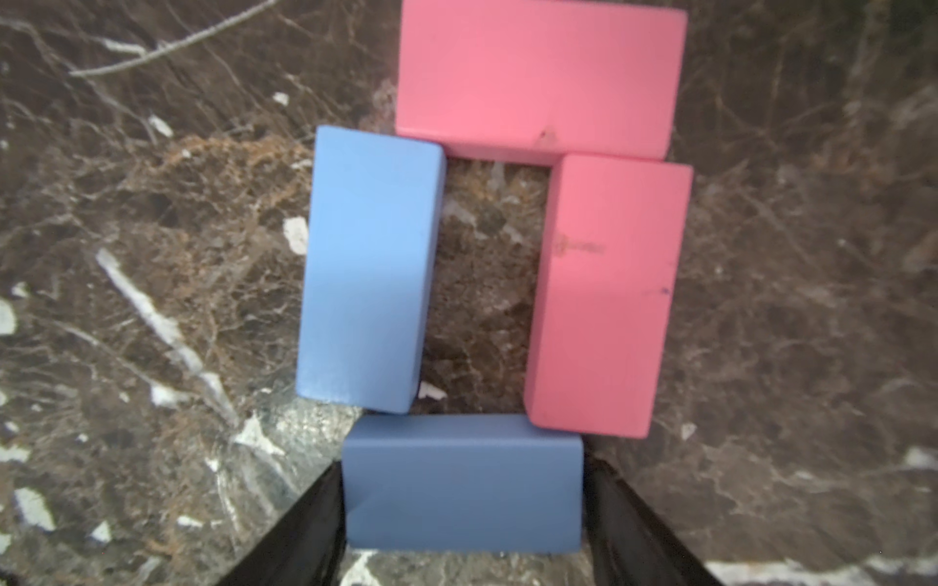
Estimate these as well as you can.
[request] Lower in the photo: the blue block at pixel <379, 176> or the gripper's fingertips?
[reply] The gripper's fingertips.
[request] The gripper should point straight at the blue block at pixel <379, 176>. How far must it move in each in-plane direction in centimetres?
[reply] 2.0 cm left, then 7.7 cm up.
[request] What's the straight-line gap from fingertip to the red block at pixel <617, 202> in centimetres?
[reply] Approximately 8.0 cm.
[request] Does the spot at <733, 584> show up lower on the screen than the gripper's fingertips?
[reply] Yes.
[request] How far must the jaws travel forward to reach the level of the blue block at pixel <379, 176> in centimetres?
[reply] Approximately 1.5 cm.
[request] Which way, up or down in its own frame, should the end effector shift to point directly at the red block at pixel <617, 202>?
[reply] Up.
